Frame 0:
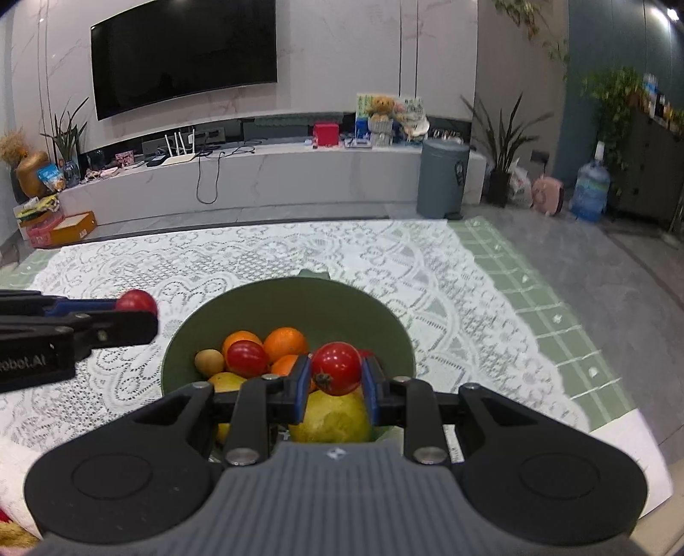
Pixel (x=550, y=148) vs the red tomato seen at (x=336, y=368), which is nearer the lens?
the red tomato seen at (x=336, y=368)
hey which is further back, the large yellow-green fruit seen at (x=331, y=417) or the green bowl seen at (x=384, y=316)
the green bowl
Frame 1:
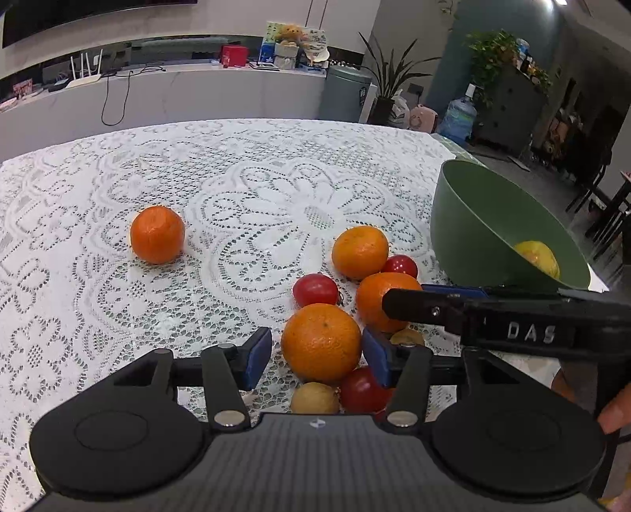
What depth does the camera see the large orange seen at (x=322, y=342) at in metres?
about 0.15 m
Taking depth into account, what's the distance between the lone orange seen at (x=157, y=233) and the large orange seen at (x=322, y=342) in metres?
about 0.13 m
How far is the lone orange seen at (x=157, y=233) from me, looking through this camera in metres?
about 0.18 m
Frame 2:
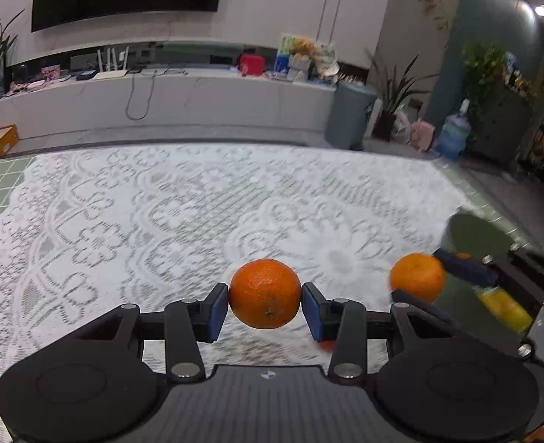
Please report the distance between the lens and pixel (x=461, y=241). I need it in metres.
about 0.31 m
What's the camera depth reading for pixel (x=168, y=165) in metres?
about 0.40 m
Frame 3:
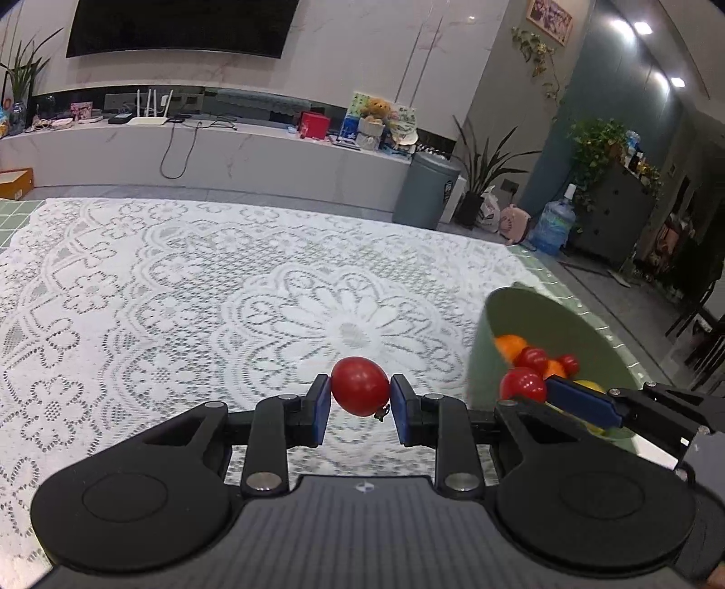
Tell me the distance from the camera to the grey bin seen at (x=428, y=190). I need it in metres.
about 1.60 m
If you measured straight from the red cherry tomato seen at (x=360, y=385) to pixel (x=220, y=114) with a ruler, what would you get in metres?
about 1.88 m
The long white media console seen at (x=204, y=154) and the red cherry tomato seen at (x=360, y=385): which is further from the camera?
the long white media console
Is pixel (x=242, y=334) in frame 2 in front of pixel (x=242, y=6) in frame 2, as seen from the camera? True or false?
true
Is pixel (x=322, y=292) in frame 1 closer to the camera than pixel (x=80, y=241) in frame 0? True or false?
true
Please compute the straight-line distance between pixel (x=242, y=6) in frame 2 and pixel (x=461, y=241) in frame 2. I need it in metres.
about 1.74 m
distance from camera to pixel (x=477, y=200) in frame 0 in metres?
about 1.77 m
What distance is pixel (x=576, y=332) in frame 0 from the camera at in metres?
about 0.35 m
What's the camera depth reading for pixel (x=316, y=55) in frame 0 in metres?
about 1.47 m
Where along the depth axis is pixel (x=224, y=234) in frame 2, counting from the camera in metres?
about 0.31 m
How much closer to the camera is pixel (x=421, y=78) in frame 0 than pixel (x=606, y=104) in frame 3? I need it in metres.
0.37 m
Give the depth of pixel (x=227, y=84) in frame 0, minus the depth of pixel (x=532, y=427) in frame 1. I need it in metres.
1.41 m
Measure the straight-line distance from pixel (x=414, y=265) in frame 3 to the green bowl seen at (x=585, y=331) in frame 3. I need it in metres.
about 0.25 m
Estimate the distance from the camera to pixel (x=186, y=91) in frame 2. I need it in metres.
about 1.39 m
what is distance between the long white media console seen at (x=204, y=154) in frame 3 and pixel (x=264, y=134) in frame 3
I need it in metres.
about 0.30 m
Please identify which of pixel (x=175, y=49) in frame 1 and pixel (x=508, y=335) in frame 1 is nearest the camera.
pixel (x=508, y=335) in frame 1
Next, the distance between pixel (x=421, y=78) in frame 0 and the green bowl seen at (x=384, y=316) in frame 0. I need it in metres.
about 1.87 m
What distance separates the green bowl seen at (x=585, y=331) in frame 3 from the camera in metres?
about 0.33 m
